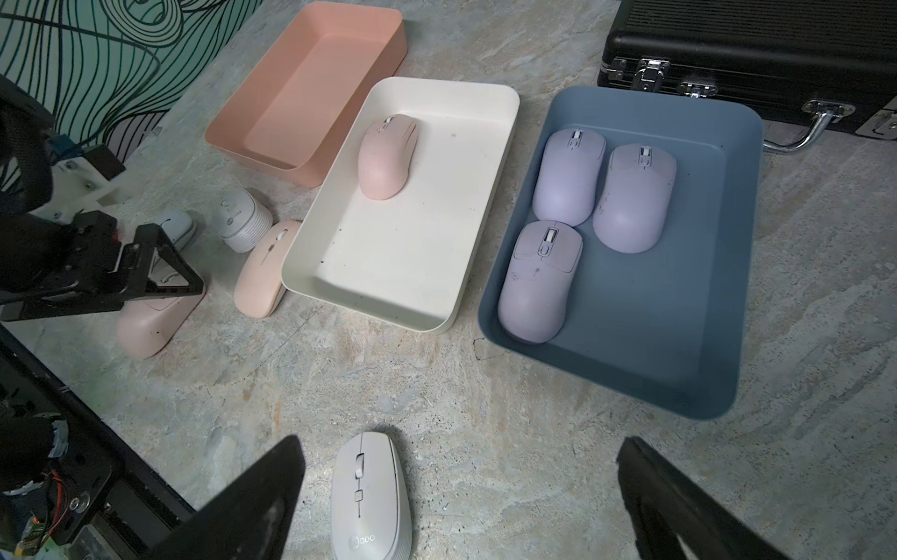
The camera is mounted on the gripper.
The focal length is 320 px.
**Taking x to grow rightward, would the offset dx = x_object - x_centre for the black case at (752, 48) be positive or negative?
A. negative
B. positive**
B

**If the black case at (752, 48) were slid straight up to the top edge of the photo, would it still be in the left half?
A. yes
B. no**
B

